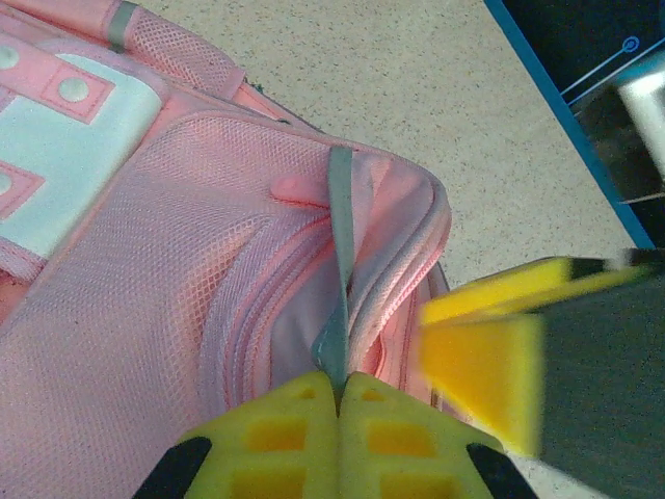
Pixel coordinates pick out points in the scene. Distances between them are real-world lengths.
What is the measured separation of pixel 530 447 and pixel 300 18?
0.431 m

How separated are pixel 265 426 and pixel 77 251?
0.129 m

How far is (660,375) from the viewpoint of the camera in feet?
0.284

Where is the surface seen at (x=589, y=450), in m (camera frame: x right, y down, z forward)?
(0.059, 0.046, 0.091)

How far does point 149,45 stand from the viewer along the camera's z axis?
0.242 m

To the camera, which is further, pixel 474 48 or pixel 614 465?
pixel 474 48

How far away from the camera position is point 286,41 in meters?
0.394

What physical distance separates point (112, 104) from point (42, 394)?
134 millimetres

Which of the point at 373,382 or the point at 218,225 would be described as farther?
the point at 218,225

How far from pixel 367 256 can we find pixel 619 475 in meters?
0.075

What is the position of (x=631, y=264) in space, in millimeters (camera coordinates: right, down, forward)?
(107, 6, 143)

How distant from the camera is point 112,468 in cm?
13.3

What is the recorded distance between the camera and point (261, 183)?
0.177 meters

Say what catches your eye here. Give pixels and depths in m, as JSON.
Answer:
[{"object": "grey strap", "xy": [340, 218], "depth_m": 0.118}]

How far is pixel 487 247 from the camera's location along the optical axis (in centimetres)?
41.6

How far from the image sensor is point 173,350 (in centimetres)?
13.8

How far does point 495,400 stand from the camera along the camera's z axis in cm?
10.0

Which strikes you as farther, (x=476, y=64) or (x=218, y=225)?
(x=476, y=64)
